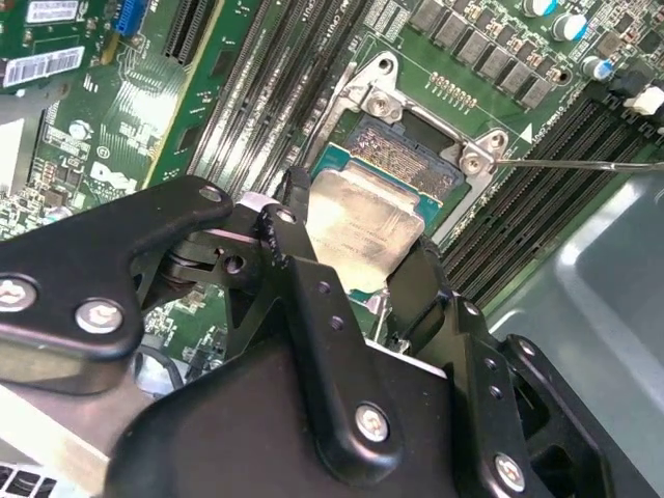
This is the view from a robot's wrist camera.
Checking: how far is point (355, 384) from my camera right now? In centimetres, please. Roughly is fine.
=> 7
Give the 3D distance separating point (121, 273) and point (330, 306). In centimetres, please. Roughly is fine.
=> 4
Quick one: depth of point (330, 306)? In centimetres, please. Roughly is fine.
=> 8
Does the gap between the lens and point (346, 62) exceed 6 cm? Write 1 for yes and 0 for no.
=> 1
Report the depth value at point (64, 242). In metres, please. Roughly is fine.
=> 0.07
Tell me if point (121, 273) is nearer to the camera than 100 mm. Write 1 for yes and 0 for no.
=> 1
